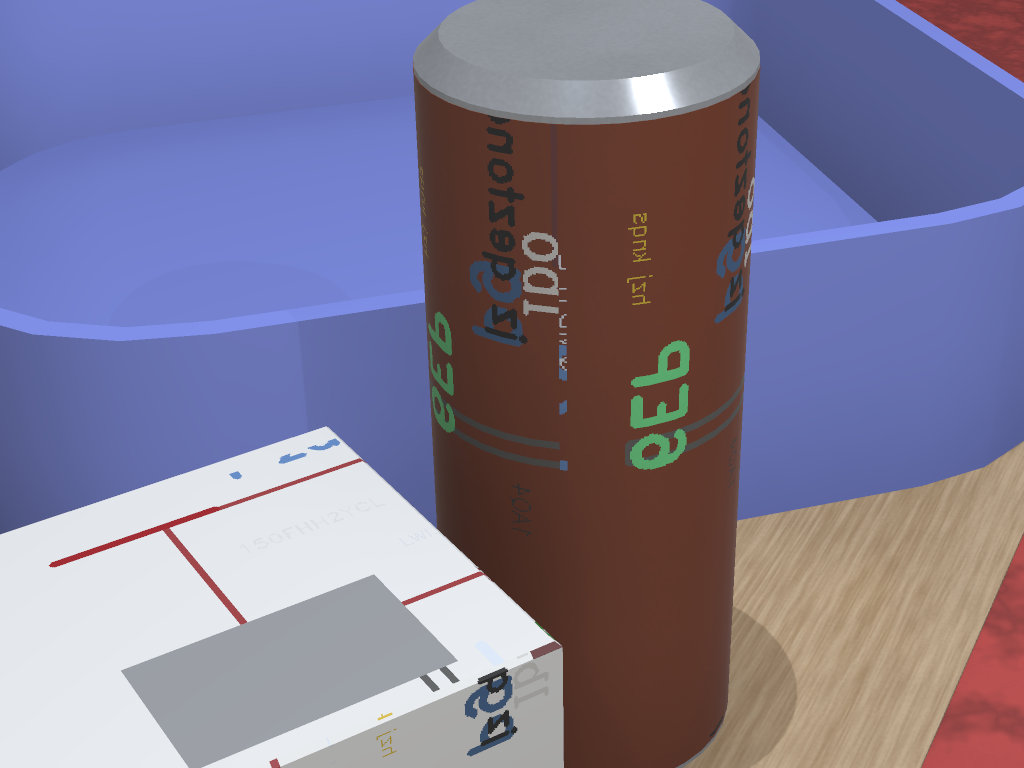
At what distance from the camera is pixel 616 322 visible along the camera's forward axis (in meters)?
0.263

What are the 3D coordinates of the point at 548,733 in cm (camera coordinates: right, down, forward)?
(0.5, 4.8, 24.1)

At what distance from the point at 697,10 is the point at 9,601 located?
13.6cm

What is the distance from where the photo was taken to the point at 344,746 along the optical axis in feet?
0.724

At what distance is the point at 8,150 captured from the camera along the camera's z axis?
561mm

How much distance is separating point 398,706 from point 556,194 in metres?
0.077

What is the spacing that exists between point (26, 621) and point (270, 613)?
3.3 centimetres

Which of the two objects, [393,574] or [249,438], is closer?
[393,574]

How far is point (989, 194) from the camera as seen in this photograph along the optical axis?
1.471 feet

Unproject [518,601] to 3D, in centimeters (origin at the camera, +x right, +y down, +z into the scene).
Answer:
(0.1, 3.6, 29.2)

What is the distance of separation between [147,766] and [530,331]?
0.088m

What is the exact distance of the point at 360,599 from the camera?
0.800 feet

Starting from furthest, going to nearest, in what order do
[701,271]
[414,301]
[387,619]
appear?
[414,301]
[701,271]
[387,619]

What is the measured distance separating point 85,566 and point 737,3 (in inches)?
15.36

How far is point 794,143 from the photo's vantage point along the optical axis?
1.843 feet

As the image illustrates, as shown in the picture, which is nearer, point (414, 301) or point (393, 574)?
point (393, 574)

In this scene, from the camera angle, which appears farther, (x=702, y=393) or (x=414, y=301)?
(x=414, y=301)

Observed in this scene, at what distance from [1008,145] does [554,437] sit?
0.692 feet

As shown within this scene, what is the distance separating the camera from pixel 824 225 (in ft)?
1.678

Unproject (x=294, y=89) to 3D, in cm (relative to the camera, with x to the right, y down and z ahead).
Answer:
(-7.4, -10.0, 59.7)

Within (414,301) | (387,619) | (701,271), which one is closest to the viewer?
(387,619)

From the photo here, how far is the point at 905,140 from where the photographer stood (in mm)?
488

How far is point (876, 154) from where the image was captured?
50.7 centimetres
